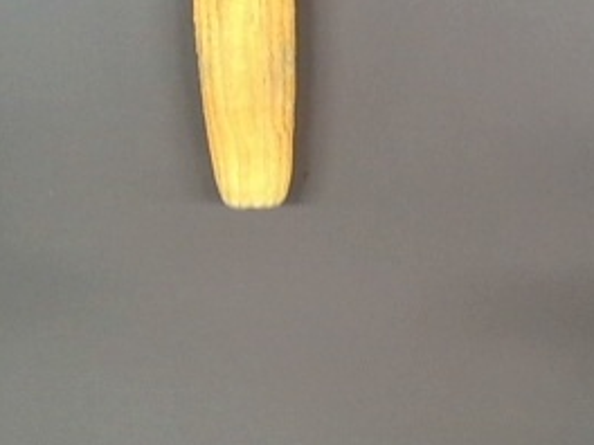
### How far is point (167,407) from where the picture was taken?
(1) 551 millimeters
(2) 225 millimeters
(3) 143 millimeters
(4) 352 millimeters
1

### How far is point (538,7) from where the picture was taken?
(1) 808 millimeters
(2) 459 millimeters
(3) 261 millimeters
2

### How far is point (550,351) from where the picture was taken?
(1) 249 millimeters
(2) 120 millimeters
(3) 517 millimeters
3

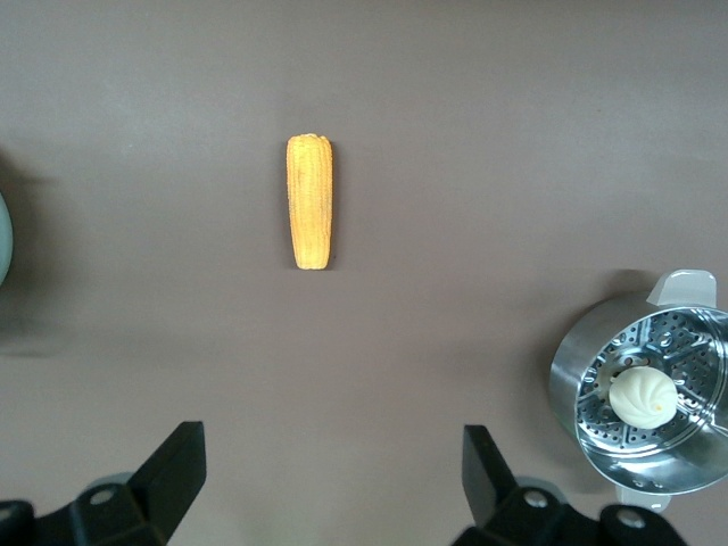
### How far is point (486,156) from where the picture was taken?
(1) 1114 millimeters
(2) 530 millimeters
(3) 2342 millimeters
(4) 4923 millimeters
2

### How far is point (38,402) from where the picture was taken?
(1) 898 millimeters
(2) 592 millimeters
2

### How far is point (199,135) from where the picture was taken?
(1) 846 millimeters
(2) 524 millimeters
2

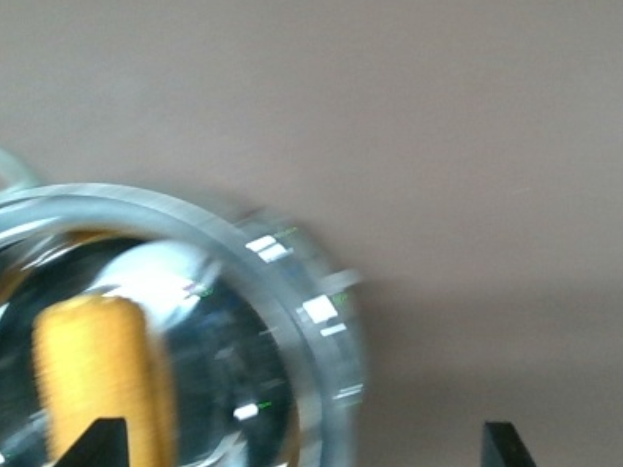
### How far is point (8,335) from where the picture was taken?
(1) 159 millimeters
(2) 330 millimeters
2

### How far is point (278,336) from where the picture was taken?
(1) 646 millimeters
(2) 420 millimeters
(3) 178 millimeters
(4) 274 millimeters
4

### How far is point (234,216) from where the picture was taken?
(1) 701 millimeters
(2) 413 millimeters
2

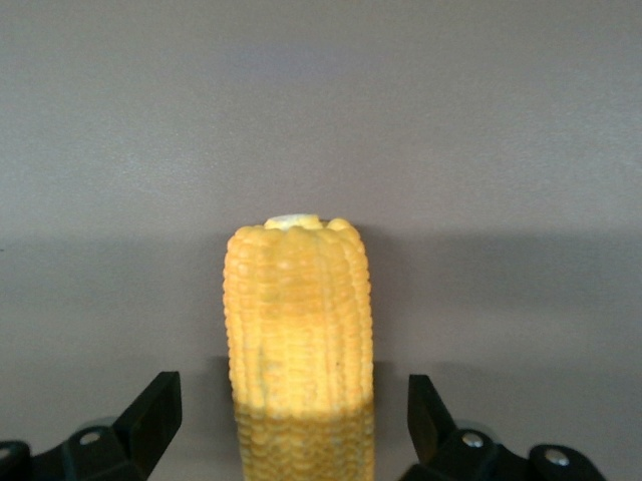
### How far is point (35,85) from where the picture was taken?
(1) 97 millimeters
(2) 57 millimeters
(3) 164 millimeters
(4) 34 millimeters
3

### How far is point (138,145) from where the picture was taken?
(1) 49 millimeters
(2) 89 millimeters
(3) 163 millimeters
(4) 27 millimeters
3

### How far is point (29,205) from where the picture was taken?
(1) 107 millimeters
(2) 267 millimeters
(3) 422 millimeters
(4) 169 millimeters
4

